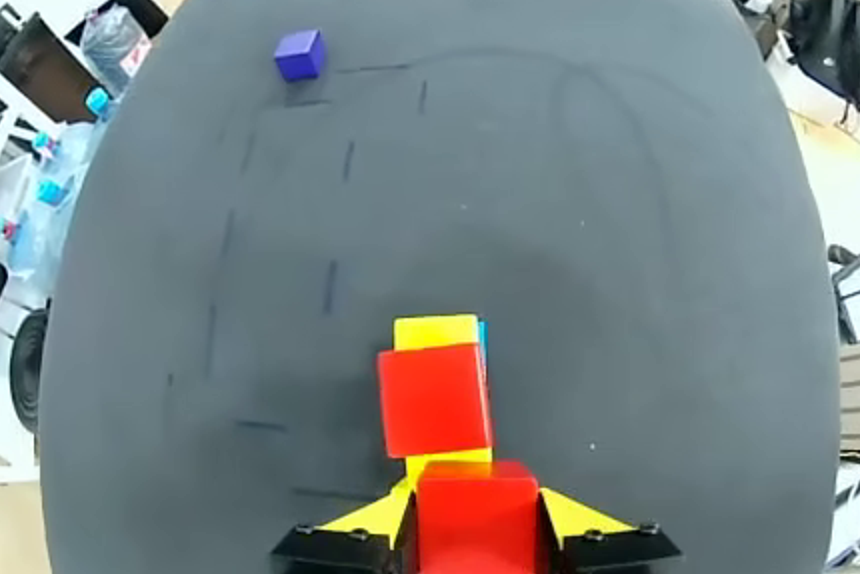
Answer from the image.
The physical width of the red cube seen at (437, 411) comes out to 29 mm.
The camera depth at the red cube seen at (437, 411) is 115 mm.
